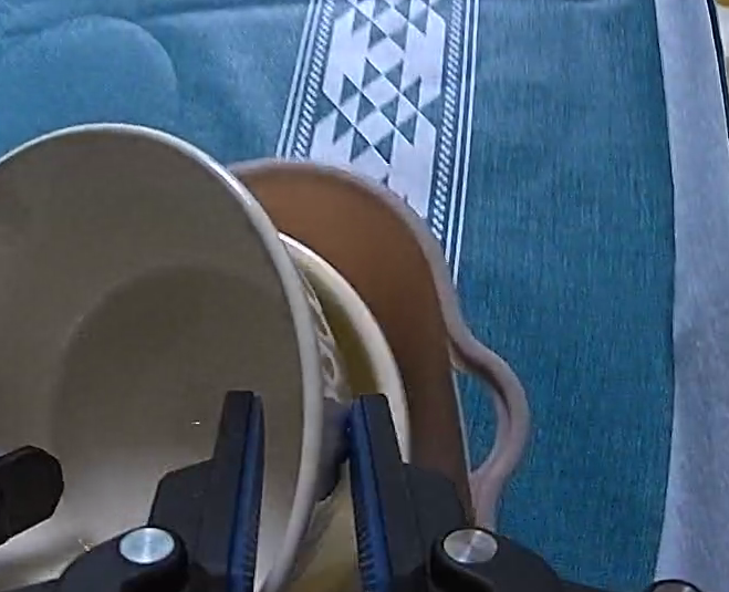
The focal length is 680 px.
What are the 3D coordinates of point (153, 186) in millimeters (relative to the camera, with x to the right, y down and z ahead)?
(-43, -22, 134)

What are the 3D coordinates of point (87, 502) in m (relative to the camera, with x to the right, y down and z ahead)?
(-0.068, 0.053, 0.155)

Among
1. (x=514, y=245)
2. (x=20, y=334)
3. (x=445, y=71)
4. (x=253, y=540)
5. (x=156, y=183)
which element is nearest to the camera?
(x=253, y=540)

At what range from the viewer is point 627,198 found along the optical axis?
8.57 inches

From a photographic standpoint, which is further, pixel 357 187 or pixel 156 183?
pixel 357 187

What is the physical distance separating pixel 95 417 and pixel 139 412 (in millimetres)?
13

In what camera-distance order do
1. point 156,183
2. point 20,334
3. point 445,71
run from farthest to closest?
point 445,71, point 20,334, point 156,183

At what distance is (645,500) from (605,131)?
4.92 inches

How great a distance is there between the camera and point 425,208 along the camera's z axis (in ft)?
0.76

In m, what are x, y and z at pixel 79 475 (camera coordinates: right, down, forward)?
(-0.071, 0.046, 0.157)

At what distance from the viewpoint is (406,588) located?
7.8 cm

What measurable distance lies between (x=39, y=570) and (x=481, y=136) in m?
0.19

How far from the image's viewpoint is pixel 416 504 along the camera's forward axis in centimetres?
9.3

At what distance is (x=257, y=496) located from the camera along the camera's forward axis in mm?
96

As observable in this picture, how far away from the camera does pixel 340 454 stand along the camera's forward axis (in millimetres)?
105

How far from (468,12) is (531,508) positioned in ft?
0.60

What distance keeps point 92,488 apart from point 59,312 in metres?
0.04

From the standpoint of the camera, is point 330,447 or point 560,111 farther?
point 560,111

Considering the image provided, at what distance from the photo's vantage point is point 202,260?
5.91 inches

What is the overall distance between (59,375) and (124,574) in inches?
3.94

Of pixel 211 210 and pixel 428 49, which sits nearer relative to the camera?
pixel 211 210

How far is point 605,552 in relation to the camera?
0.19m

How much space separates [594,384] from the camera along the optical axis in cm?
20.4
